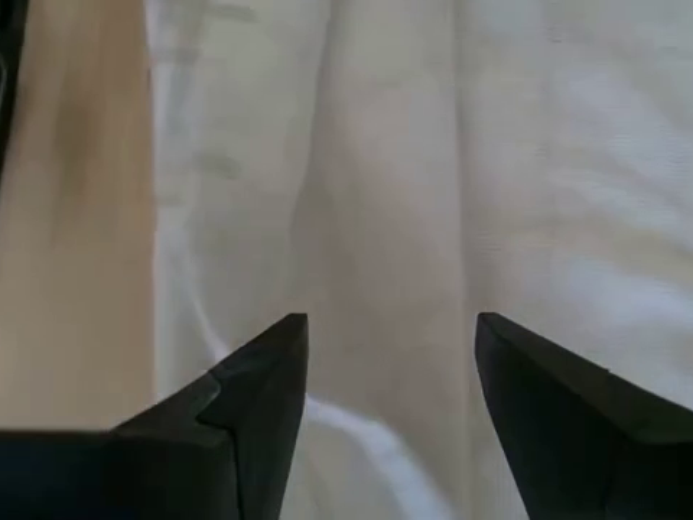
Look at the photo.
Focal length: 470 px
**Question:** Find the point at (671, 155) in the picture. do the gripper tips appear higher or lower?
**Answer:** lower

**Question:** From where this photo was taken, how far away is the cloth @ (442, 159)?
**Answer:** 174 millimetres

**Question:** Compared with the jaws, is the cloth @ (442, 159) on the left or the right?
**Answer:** right

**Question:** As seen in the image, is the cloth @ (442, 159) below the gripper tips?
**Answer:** no

